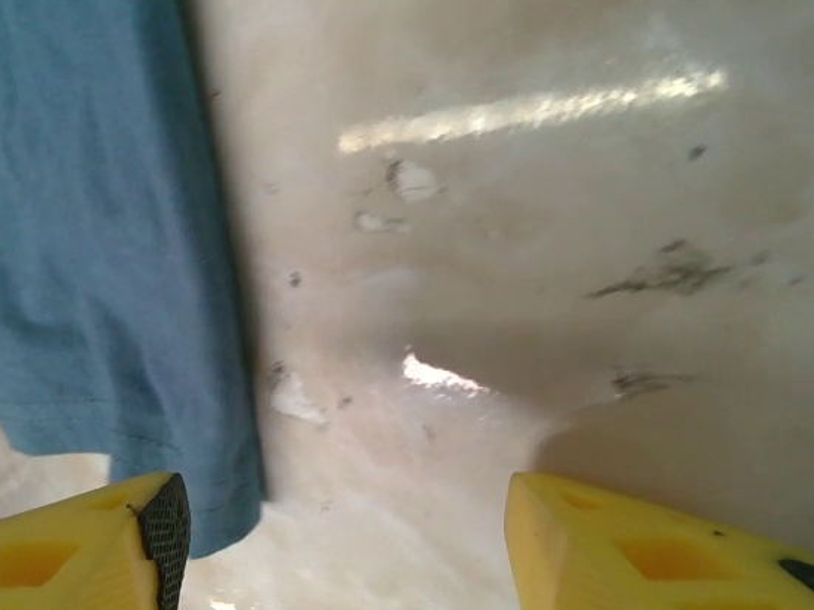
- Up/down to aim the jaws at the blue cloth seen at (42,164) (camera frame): Up
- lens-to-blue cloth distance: 6.0 inches
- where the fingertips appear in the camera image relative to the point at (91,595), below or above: Above
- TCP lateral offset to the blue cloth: Left: 3.1 inches
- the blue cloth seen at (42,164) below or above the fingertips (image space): Above
